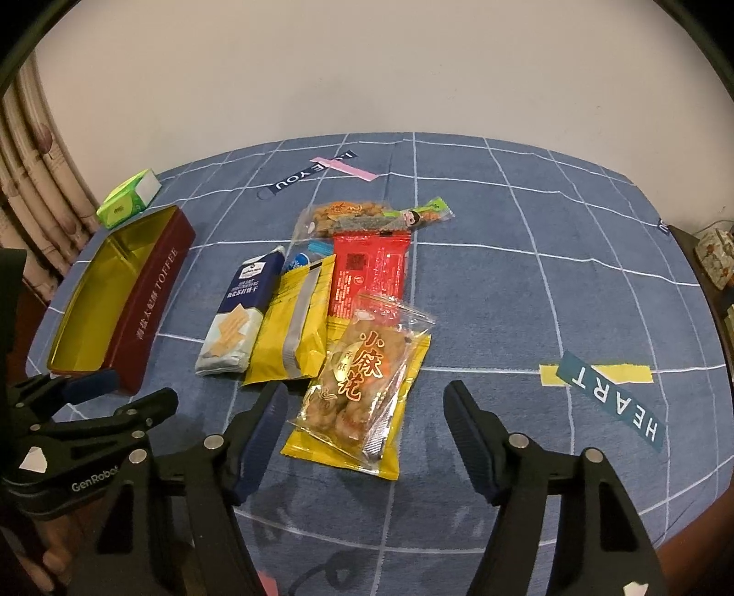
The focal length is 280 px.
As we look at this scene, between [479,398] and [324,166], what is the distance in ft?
1.187

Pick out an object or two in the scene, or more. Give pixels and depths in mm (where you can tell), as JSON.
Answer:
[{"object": "yellow packet", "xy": [294, 330], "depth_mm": 184}, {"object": "clear twist-snack bag", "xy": [363, 390]}, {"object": "cracker pack", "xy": [239, 312], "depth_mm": 206}, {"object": "red packet", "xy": [367, 271], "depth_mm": 205}]

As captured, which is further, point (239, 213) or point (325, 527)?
point (239, 213)

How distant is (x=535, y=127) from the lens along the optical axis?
0.353 m

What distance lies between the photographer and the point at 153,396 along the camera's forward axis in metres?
0.130

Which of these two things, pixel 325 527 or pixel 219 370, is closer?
pixel 325 527

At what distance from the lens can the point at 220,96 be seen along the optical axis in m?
0.384

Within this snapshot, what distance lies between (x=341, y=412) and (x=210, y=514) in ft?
0.340

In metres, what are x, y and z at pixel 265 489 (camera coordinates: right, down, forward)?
(-0.066, 0.117, 0.151)

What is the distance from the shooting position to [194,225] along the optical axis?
0.336 m

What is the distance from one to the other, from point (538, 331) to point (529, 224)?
13.8cm

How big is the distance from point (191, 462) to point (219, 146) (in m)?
0.639

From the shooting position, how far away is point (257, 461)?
0.075 meters

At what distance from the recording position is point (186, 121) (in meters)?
0.425

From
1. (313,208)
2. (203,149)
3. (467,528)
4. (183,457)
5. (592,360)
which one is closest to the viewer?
(183,457)

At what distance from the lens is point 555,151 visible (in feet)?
1.222

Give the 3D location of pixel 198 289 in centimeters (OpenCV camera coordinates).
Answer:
(-17.6, -2.3, 26.2)

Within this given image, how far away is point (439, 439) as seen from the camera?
16.3 cm
